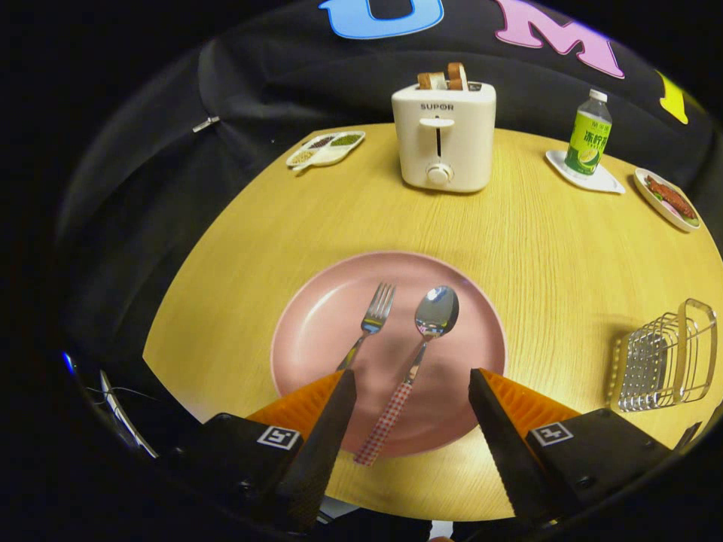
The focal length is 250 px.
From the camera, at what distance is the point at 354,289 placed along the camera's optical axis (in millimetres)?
244

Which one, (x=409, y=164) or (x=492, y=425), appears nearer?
(x=492, y=425)

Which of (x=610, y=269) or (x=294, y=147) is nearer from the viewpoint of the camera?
(x=610, y=269)

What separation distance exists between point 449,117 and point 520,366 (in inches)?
11.75

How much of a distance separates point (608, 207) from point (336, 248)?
418mm

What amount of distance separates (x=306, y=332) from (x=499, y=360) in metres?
0.174

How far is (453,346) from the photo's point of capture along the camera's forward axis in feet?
0.607

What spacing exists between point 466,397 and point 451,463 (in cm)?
6.9

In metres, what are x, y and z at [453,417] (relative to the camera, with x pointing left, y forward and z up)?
(-0.063, 0.146, -0.128)

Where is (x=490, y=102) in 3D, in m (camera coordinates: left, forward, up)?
(-0.125, 0.182, 0.219)

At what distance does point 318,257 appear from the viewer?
0.959 feet

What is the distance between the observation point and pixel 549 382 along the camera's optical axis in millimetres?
142

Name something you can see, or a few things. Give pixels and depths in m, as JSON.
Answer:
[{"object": "divided snack dish", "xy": [324, 147], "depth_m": 0.489}, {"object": "wooden table", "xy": [565, 241], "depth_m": 0.218}, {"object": "white toaster", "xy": [443, 138], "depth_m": 0.237}, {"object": "white tray", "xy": [585, 174], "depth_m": 0.253}, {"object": "green-labelled bottle", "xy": [589, 135], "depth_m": 0.190}]

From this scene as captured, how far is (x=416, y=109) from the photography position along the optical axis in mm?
219

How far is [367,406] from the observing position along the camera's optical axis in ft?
0.568

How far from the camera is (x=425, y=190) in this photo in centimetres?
33.0

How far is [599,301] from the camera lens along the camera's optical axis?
0.539ft

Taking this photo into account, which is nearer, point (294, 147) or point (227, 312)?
point (227, 312)
